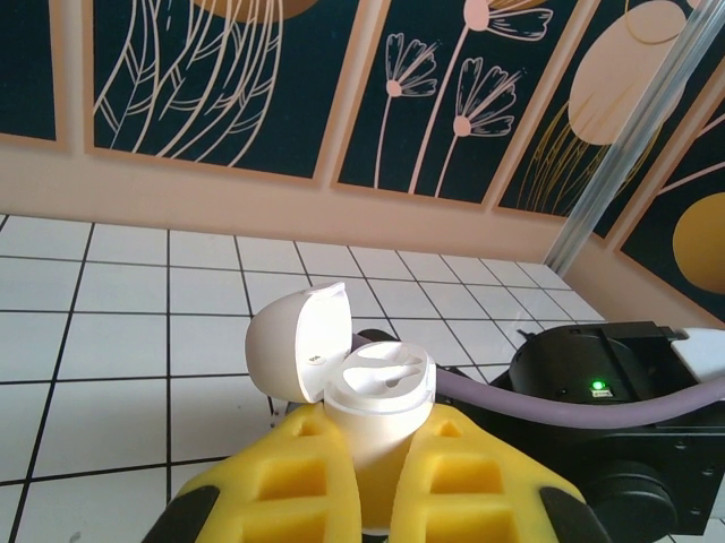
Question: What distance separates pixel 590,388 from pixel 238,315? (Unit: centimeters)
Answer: 46.3

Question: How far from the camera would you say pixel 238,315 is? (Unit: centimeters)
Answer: 57.0

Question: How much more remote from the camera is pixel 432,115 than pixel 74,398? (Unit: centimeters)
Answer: 32.3

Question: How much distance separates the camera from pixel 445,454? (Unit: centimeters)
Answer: 7.2

